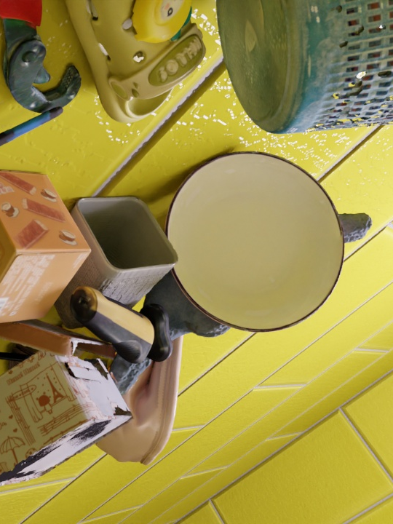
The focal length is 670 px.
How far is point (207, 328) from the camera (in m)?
0.730
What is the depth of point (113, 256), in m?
0.640
